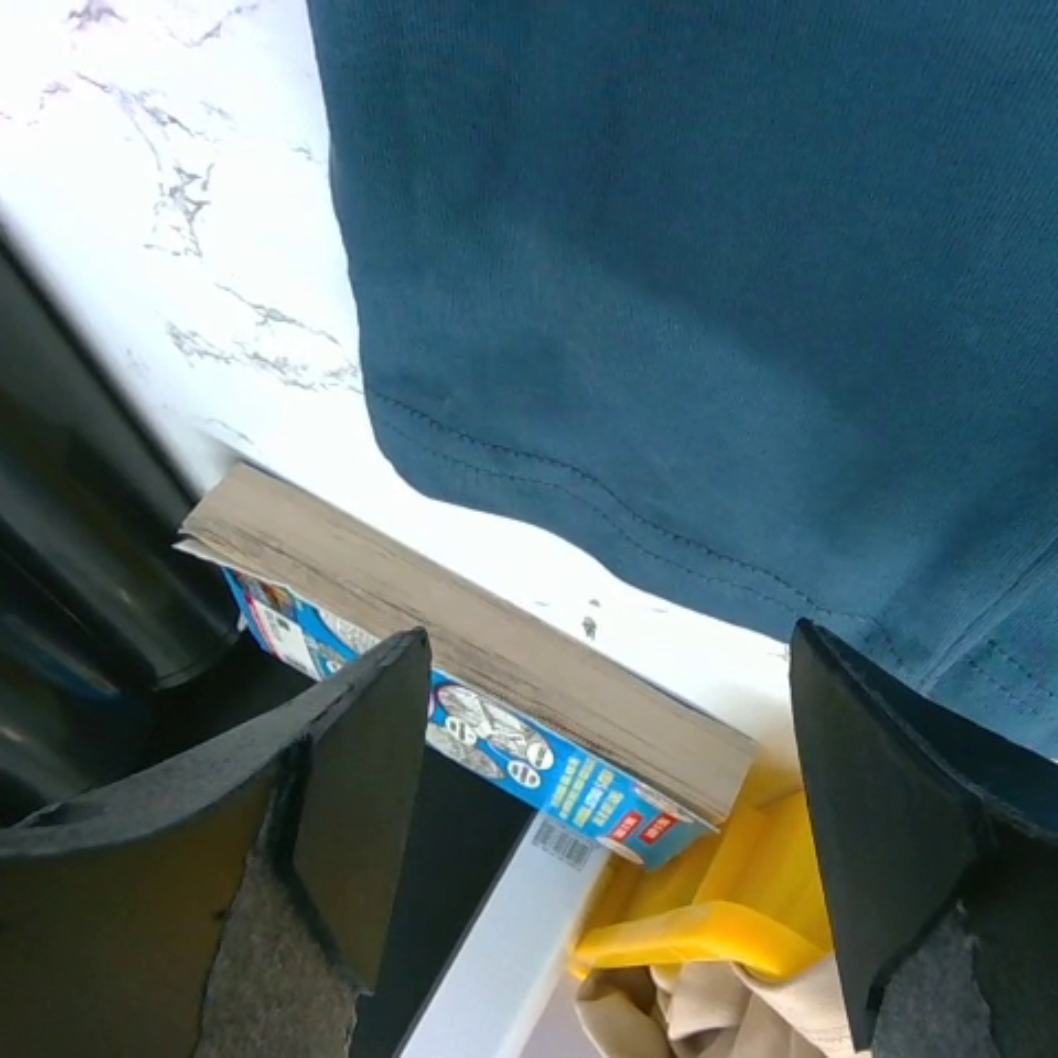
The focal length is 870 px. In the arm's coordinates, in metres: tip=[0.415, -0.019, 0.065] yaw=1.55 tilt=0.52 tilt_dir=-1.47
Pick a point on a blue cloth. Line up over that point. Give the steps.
Blue cloth: pixel (880, 320)
Where the gripper would land: (709, 480)
Error right in the picture ≈ 0.022 m
Error up in the picture ≈ 0.046 m
Picture right, in the arm's axes = (cos(yaw), sin(yaw)) = (cos(1.55), sin(1.55)) = (0.021, 1.000)
Picture up, in the arm's axes = (-sin(yaw), cos(yaw)) = (-1.000, 0.021)
Move = error right × picture right + error up × picture up = 0.022 × (0.021, 1.000) + 0.046 × (-1.000, 0.021) = (-0.046, 0.023) m
Goal = tip + move = (0.415, -0.019) + (-0.046, 0.023) = (0.369, 0.004) m
Length of the move = √((-0.046)² + 0.023²) = 0.051 m
Already lined up (within 0.02 m)? 0.051 ≥ 0.02, so no
